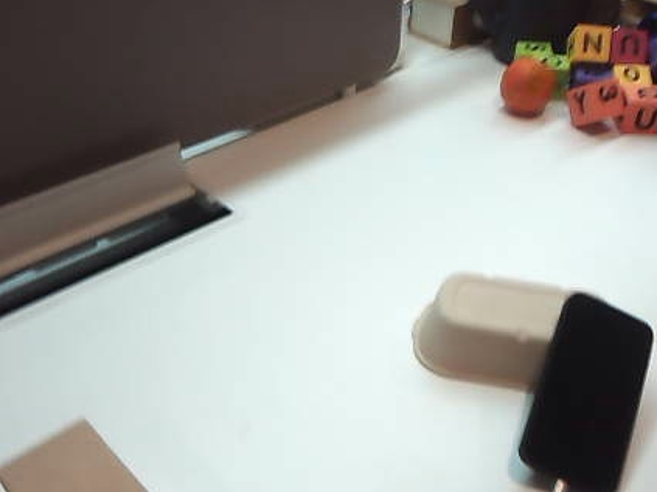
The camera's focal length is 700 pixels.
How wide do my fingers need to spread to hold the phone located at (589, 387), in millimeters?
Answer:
83mm
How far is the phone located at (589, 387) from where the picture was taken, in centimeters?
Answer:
56.3cm
